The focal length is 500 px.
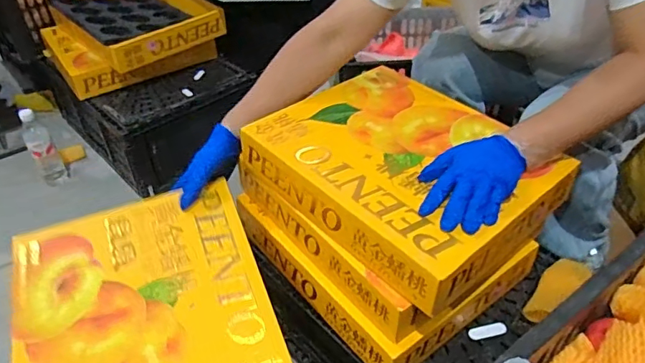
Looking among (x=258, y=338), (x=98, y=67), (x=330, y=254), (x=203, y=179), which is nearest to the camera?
(x=258, y=338)

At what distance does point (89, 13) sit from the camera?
137.5 cm

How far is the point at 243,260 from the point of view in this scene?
730 millimetres

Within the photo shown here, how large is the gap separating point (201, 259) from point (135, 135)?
601mm

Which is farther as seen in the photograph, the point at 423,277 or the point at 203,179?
the point at 203,179

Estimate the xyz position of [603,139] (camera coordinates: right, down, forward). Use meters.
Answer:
(0.452, -0.068, 0.807)

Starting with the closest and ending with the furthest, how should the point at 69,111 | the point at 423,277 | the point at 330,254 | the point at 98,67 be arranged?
the point at 423,277, the point at 330,254, the point at 98,67, the point at 69,111

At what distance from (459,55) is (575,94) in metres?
0.280

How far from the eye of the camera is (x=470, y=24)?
87.3cm

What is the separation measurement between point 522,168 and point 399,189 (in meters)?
0.175

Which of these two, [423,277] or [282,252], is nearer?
[423,277]

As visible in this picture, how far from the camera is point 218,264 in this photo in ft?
2.384

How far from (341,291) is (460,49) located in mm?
513

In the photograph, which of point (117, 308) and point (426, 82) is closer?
point (117, 308)

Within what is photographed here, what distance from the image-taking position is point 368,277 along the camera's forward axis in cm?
66.2

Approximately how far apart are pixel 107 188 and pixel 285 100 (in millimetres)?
864

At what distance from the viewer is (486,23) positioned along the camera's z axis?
85.5cm

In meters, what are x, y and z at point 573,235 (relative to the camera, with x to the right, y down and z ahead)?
(0.491, 0.106, 0.979)

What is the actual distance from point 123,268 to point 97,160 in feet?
2.915

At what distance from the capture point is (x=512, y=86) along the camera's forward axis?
102.9cm

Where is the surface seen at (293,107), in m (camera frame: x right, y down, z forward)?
(-0.048, -0.124, 0.835)

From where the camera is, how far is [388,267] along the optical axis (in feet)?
2.091

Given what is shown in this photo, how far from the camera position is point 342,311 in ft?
2.379
